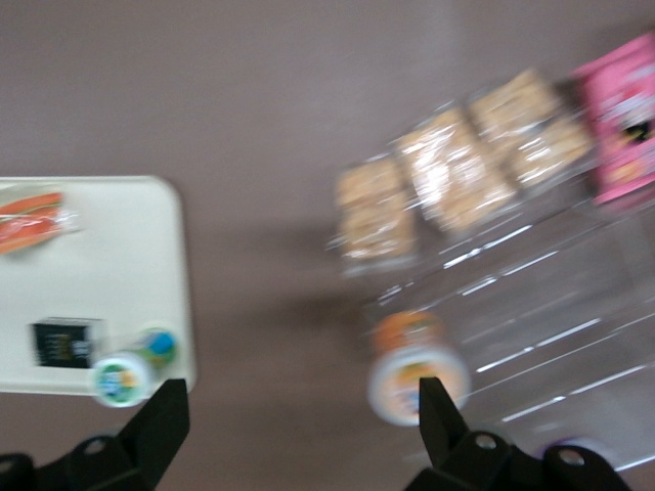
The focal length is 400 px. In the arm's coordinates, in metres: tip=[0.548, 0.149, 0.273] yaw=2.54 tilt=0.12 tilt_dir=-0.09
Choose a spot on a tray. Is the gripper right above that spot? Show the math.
Tray: at (123, 277)
Spot straight below the gripper: (348, 257)
Gap right in the picture ≈ -0.267 m
Gap up in the picture ≈ -0.034 m
Picture right, in the arm's axes = (cos(yaw), sin(yaw)) = (cos(2.54), sin(2.54)) = (-0.824, 0.566)
Picture up, in the arm's axes = (-sin(yaw), cos(yaw)) = (-0.566, -0.824)
Move = gap right · picture right + gap up · picture up = -0.267 · (-0.824, 0.566) + (-0.034) · (-0.566, -0.824) = (0.239, -0.123) m
New position = tip + move = (0.548, 0.149) + (0.239, -0.123) = (0.787, 0.026) m
Distance to move = √(0.239² + (-0.123)²) = 0.269 m
Lined up (within 0.02 m)? 0.269 ≥ 0.02, so no
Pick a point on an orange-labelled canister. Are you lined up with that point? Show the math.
Orange-labelled canister: at (413, 368)
Spot straight below the gripper: (348, 257)
Gap right in the picture ≈ 0.052 m
Gap up in the picture ≈ -0.051 m
Picture right, in the arm's axes = (cos(yaw), sin(yaw)) = (cos(2.54), sin(2.54)) = (-0.824, 0.566)
Picture up, in the arm's axes = (-sin(yaw), cos(yaw)) = (-0.566, -0.824)
Move = gap right · picture right + gap up · picture up = 0.052 · (-0.824, 0.566) + (-0.051) · (-0.566, -0.824) = (-0.014, 0.071) m
New position = tip + move = (0.548, 0.149) + (-0.014, 0.071) = (0.534, 0.220) m
Distance to move = √((-0.014)² + 0.071²) = 0.072 m
Lined up (within 0.02 m)? 0.072 ≥ 0.02, so no
